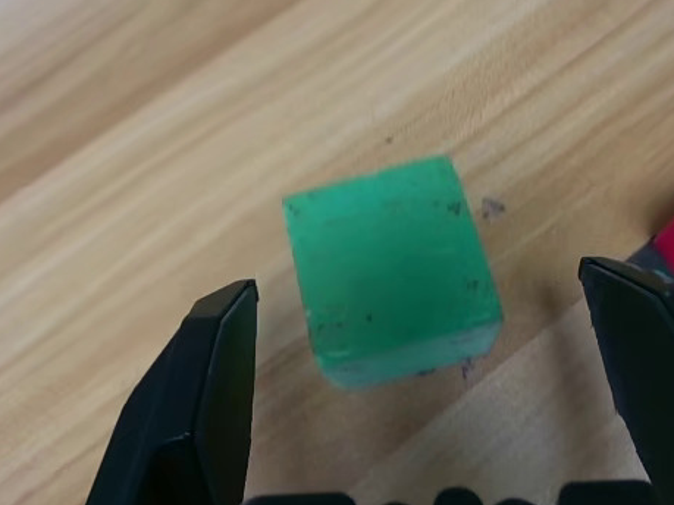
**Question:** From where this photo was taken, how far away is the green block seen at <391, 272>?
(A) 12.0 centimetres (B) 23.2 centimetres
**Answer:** A

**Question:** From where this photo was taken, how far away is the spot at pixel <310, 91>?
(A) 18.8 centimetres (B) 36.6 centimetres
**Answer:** A

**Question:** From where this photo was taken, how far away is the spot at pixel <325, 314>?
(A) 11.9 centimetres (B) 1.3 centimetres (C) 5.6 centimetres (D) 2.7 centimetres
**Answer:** A

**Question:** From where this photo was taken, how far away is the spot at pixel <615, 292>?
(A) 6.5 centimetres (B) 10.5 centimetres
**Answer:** B

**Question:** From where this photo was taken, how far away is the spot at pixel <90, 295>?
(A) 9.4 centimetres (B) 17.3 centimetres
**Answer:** B

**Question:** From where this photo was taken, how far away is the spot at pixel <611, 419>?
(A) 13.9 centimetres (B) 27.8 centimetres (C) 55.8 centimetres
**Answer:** A

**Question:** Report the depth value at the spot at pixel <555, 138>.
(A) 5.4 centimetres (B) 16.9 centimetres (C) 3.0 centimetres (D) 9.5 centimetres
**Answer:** B

